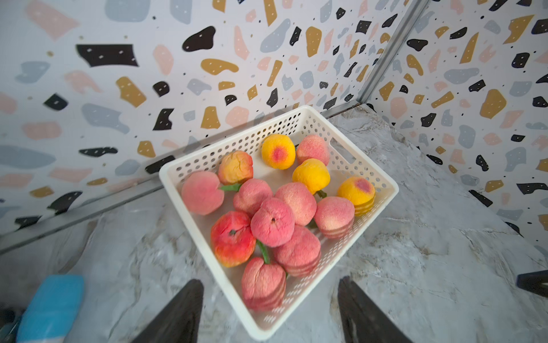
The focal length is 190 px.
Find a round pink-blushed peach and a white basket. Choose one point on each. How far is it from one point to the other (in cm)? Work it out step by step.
Round pink-blushed peach: pixel (294, 193), depth: about 31.3 cm
White basket: pixel (301, 123), depth: about 46.1 cm
Difference in the image plane: about 15.1 cm
Depth difference = 46.1 - 31.3 = 14.8 cm
Straight-line distance = sqrt(difference in the image plane^2 + depth difference^2) = sqrt(15.1^2 + 14.8^2) = 21.1 cm
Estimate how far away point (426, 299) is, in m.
0.341
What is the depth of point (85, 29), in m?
0.194
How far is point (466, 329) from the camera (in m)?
0.328
